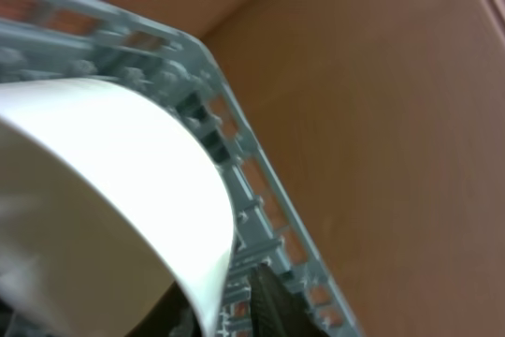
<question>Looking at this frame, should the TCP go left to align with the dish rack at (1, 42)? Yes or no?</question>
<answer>Yes</answer>
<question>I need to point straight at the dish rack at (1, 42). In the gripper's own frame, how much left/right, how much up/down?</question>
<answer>165 millimetres left / 63 millimetres up</answer>
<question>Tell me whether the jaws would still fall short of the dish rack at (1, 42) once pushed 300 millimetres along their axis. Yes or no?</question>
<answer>No</answer>
